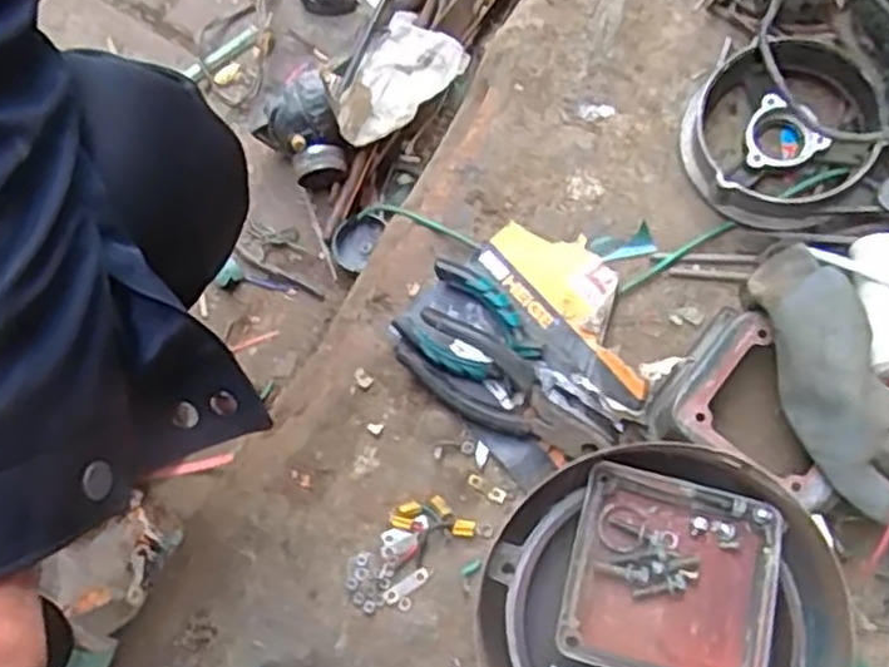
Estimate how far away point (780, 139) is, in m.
0.553
